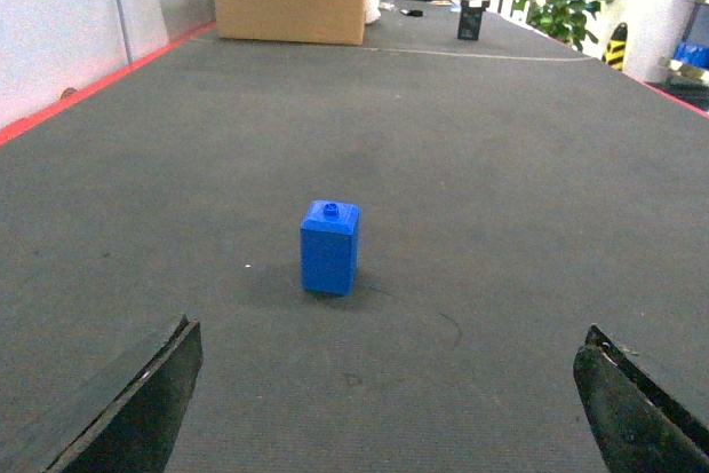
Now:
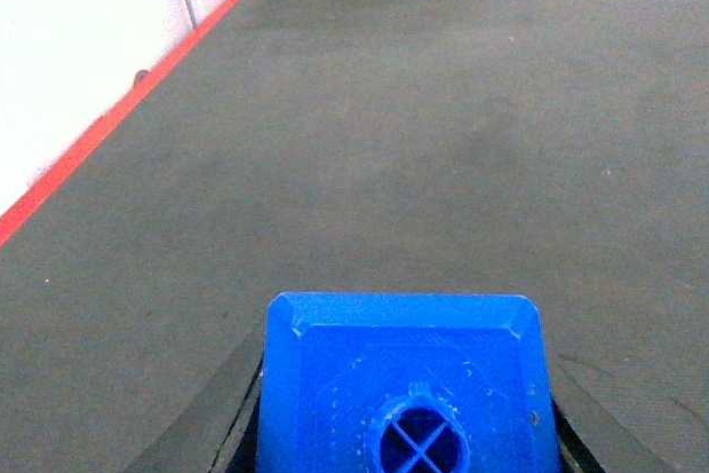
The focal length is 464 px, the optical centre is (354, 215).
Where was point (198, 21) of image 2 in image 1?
[133, 58]
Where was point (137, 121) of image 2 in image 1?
[57, 124]
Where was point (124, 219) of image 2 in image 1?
[28, 190]
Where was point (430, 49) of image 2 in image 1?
[331, 97]
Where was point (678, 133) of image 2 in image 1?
[501, 165]
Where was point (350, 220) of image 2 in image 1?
[230, 200]
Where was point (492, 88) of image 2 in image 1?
[372, 127]
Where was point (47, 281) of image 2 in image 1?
out of view
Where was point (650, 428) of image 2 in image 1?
[418, 327]
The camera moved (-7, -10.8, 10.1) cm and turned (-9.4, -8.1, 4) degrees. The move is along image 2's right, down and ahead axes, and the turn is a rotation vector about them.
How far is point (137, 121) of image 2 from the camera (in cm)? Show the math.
In image 1: (57, 124)
Lens distortion: small
Corrected for the turn = (57, 124) rotated by (9.4, 8.1, -4) degrees = (125, 70)
Disparity in y = 70 − 121 = -51 px
Pixels from centre = 70 − 215 = -145 px
Depth = (focal length × move down − pixels from centre × move ahead) / disparity = (464 × (-10.8) − (-145) × 10.1) / (-51) = (-5011.2 − (-1464.5)) / (-51) = -3546.7 / (-51) = 69.5 cm
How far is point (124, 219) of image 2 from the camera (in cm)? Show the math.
In image 1: (28, 190)
Lens distortion: small
Corrected for the turn = (28, 190) rotated by (9.4, 8.1, -4) degrees = (110, 137)
Disparity in y = 137 − 219 = -82 px
Pixels from centre = 137 − 215 = -78 px
Depth = (focal length × move down − pixels from centre × move ahead) / disparity = (464 × (-10.8) − (-78) × 10.1) / (-82) = (-5011.2 − (-787.8)) / (-82) = -4223.4 / (-82) = 51.5 cm
